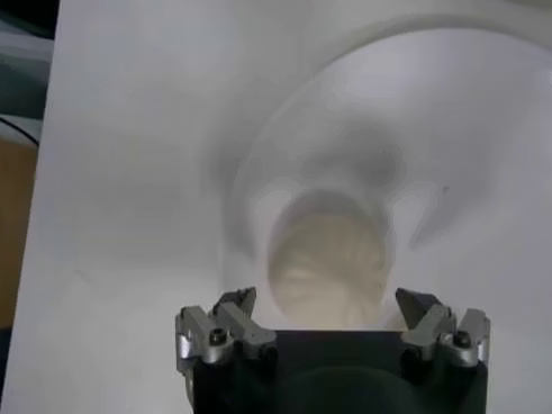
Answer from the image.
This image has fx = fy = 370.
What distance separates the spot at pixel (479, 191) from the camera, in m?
approximately 0.257 metres
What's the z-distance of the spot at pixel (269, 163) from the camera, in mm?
approximately 257 millimetres
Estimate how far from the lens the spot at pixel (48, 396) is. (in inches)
approximately 11.1 inches
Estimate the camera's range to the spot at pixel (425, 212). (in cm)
approximately 26.0 centimetres
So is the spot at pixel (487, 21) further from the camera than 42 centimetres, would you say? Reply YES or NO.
NO
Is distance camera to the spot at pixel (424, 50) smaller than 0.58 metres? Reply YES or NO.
YES
